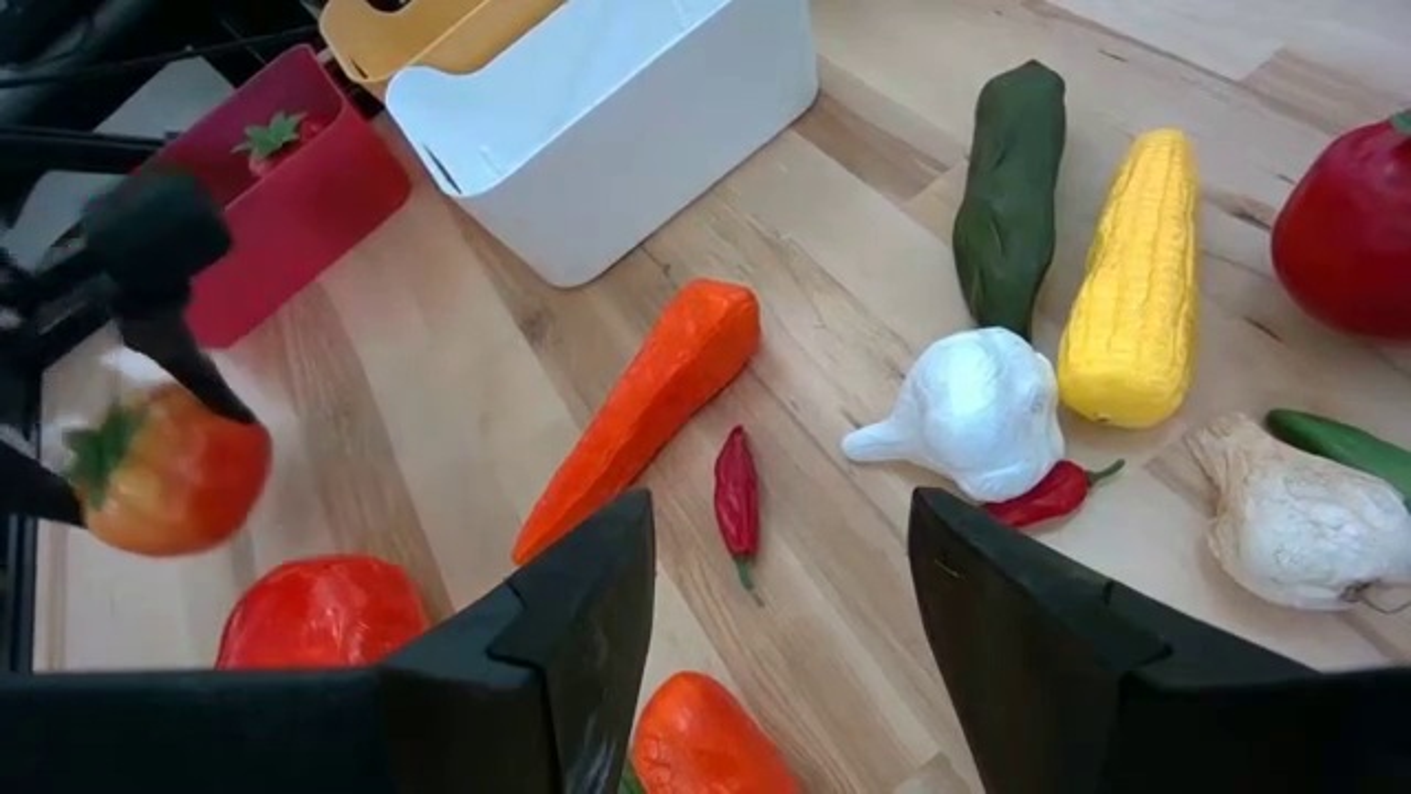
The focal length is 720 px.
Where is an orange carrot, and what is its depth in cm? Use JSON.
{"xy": [640, 409], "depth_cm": 29.2}
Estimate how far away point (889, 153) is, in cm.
34.2
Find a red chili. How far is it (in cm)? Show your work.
Pixel: (735, 490)
Edges: (733, 429), (740, 578)
Apparent size = √((740 − 733)² + (578 − 429)²) = 149 px
Actual size ≈ 5.8 cm
Depth = focal length × actual size ÷ apparent size = 720 × 5.8 ÷ 149 = 28.0 cm
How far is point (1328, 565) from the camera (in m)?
0.18
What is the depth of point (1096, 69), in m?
0.32
